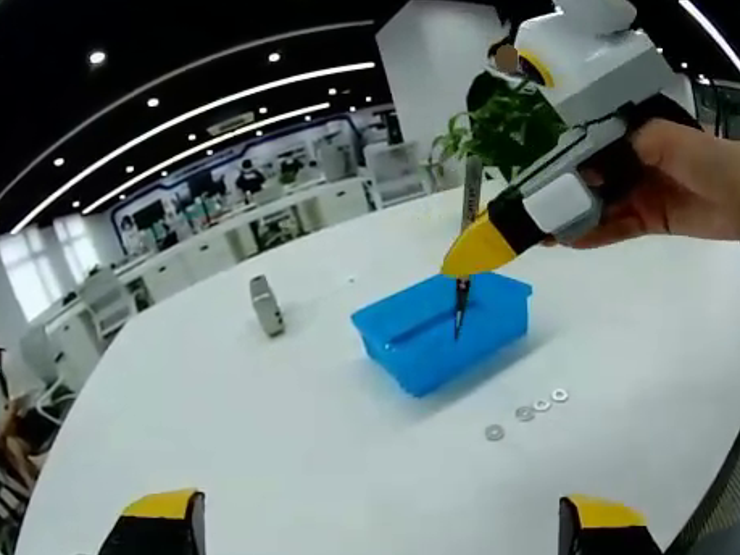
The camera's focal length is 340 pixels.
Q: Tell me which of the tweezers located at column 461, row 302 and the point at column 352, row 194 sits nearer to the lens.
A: It looks like the tweezers located at column 461, row 302 is nearer.
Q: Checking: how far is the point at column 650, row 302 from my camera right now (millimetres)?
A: Roughly 320 mm.
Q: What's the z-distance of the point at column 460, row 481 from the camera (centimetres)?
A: About 20.5 cm.
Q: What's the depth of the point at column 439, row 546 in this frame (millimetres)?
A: 162 mm from the camera.
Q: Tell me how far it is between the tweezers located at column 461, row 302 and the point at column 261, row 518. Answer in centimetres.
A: It comes to 22.7 cm.
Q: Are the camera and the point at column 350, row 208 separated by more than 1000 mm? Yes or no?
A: Yes.
